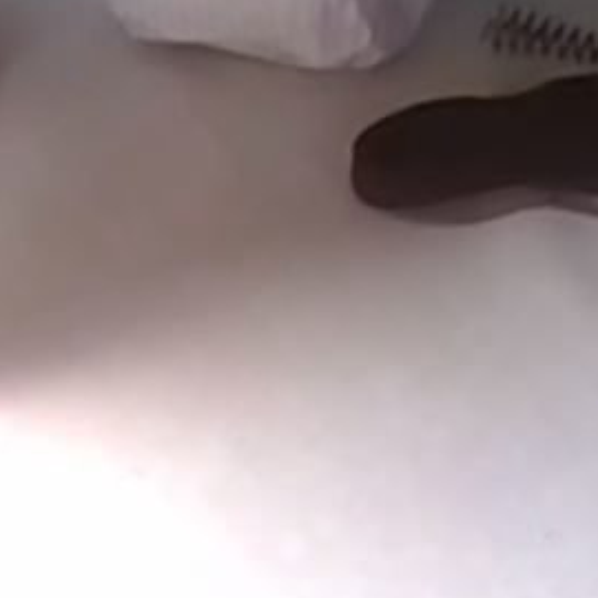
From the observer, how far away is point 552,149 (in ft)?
1.64

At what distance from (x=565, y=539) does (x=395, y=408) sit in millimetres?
64

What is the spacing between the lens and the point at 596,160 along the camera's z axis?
0.51 m

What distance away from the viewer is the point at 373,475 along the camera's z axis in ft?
1.39

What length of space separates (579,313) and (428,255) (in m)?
0.06

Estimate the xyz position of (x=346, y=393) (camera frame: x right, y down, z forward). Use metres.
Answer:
(0.015, 0.029, 0.447)

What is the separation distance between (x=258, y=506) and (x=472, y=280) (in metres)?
0.11

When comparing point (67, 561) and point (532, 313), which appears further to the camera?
point (532, 313)

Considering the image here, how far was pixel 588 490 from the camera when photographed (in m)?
0.43

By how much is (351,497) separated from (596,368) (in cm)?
9.2

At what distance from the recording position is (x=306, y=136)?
0.53 metres

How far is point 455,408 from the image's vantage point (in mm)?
440

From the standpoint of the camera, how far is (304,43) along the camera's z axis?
1.747 feet

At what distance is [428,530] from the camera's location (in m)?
0.41

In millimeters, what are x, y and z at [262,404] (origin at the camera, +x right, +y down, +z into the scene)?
(-11, 32, 443)

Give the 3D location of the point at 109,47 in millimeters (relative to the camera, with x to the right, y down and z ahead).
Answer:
(-72, -96, 543)

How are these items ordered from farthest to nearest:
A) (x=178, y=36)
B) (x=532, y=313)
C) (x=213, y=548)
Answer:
(x=178, y=36) → (x=532, y=313) → (x=213, y=548)

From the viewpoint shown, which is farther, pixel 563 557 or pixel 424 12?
pixel 424 12

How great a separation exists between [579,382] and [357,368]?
0.07 meters

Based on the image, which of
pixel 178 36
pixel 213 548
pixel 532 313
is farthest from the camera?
pixel 178 36

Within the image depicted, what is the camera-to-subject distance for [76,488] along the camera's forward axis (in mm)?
419

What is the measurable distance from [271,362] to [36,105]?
0.14 m
